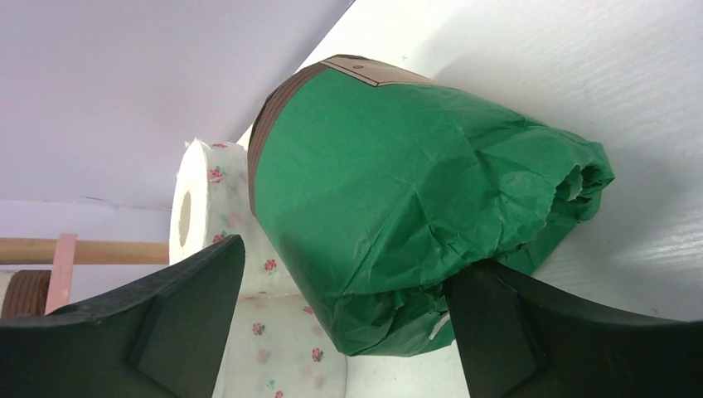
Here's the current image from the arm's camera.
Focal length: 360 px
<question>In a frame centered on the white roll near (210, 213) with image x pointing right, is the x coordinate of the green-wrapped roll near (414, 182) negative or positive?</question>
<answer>Positive</answer>
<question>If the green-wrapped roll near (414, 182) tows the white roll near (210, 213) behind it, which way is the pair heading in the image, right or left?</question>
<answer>Right</answer>
